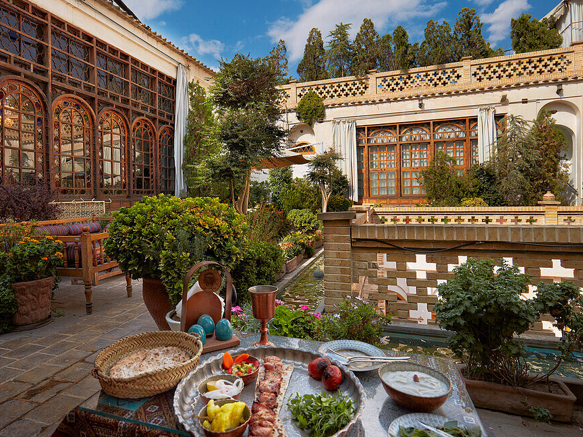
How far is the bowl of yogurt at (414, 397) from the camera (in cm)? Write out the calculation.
Endpoints: (378, 374), (448, 395)
Physical size ≈ 27.0 cm
Size in the image = √((448 − 378)² + (395 − 374)²) = 73 px
Focal length ≈ 330 px
Distance = focal length × physical size ÷ size in the image = 330 × 27.0 ÷ 73 = 122.1 cm
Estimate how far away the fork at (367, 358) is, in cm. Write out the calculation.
Endpoints: (324, 352), (407, 360)
Physical size ≈ 36.6 cm
Size in the image = √((407 − 324)² + (360 − 352)²) = 83 px
Distance = focal length × physical size ÷ size in the image = 330 × 36.6 ÷ 83 = 145.5 cm
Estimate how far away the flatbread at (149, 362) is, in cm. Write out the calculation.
Endpoints: (109, 373), (188, 352)
Physical size ≈ 35.0 cm
Size in the image = √((188 − 109)² + (373 − 352)²) = 82 px
Distance = focal length × physical size ÷ size in the image = 330 × 35.0 ÷ 82 = 140.9 cm
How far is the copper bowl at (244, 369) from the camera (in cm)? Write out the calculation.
Endpoints: (232, 360), (257, 375)
Physical size ≈ 11.2 cm
Size in the image = √((257 − 232)² + (375 − 360)²) = 29 px
Distance = focal length × physical size ÷ size in the image = 330 × 11.2 ÷ 29 = 127.4 cm
